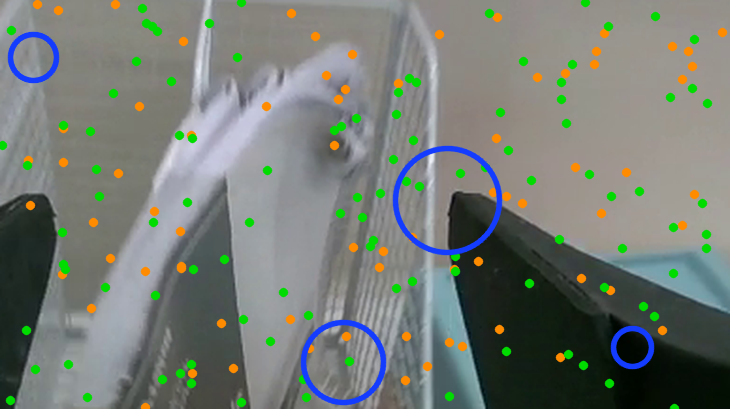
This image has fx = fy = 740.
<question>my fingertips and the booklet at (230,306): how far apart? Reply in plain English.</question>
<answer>It measures 9.6 centimetres.</answer>
